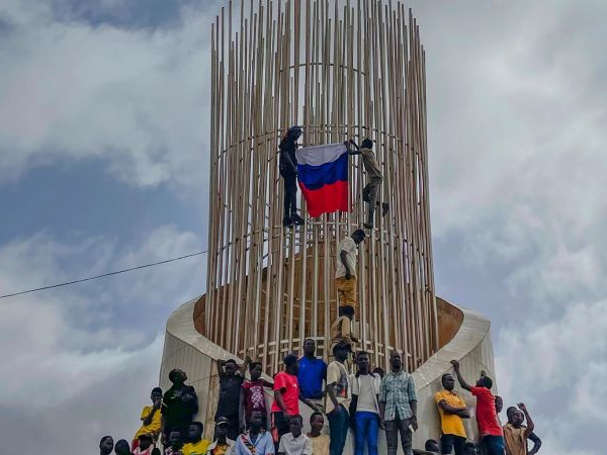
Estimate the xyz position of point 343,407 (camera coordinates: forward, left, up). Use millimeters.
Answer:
(12634, -427, -1928)

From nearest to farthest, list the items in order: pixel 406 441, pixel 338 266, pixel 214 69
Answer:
pixel 406 441
pixel 338 266
pixel 214 69

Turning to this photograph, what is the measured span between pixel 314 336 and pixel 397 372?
2.66 m

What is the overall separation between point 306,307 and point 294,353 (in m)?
1.02

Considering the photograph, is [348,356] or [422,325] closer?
[348,356]

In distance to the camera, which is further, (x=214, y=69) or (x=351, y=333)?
(x=214, y=69)

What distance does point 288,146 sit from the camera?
16.5 meters

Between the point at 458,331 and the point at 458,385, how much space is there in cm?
133

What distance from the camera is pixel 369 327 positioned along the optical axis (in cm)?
1589

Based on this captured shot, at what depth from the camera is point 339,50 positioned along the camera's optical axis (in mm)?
17664

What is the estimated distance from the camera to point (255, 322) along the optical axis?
1596 cm

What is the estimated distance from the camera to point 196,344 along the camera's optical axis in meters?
15.8

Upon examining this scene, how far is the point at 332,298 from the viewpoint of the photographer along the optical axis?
1637cm

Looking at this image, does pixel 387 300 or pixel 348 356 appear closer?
pixel 348 356

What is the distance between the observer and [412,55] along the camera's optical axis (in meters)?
18.5

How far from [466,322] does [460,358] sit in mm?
1369

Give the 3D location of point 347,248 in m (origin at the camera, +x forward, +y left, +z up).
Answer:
(15.06, -0.56, -0.26)

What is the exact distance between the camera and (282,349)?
618 inches

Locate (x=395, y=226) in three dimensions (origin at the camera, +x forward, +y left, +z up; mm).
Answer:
(16943, -1312, 7)

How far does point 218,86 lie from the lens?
1822 cm

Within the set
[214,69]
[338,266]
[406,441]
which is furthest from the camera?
[214,69]

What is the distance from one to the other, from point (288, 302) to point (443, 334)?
2625 mm

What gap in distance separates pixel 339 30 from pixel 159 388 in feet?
21.1
